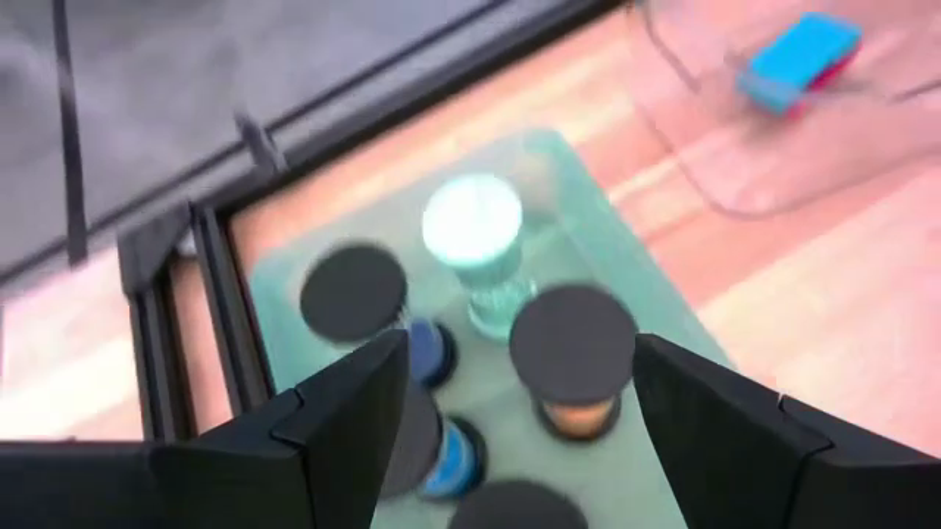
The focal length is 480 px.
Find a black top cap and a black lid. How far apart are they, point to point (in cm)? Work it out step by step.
Black top cap: pixel (518, 504), depth ≈ 15.1 cm
Black lid: pixel (574, 332), depth ≈ 17.2 cm
Difference across the image ≈ 5.6 cm
Depth difference = 17.2 − 15.1 = 2.1 cm
Total distance = √(difference across the image² + depth difference²) = √(5.6² + 2.1²) = 6.0 cm
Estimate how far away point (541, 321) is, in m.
0.177
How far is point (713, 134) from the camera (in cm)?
31.9
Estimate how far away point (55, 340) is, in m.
0.347
